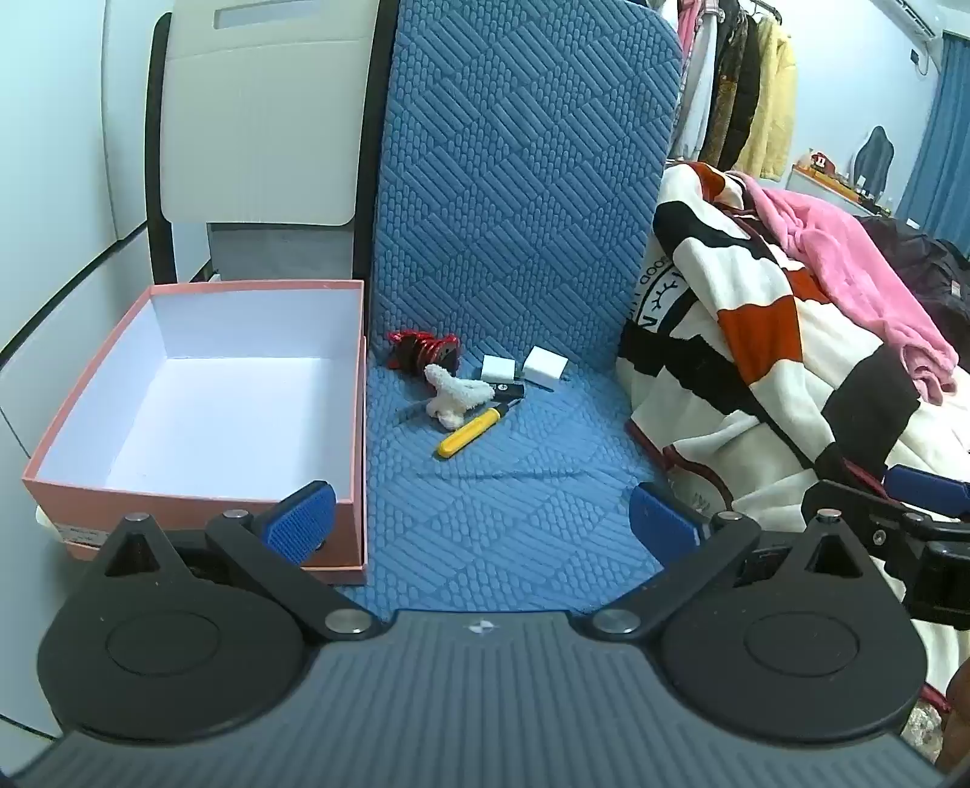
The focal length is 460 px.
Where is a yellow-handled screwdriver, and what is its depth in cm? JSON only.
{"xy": [459, 439], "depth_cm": 50.1}
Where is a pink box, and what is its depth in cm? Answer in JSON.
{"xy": [224, 395], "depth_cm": 51.3}
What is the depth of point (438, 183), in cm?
50.7
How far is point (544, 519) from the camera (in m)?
0.448
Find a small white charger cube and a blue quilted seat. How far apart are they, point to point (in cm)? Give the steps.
Small white charger cube: at (544, 368), depth ≈ 61.7 cm
Blue quilted seat: at (527, 126), depth ≈ 48.2 cm
Offset across the image ≈ 28.5 cm
Depth offset = 61.7 − 48.2 = 13.5 cm
Distance = √(offset across the image² + depth offset²) = √(28.5² + 13.5²) = 31.5 cm
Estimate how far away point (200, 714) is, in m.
0.035
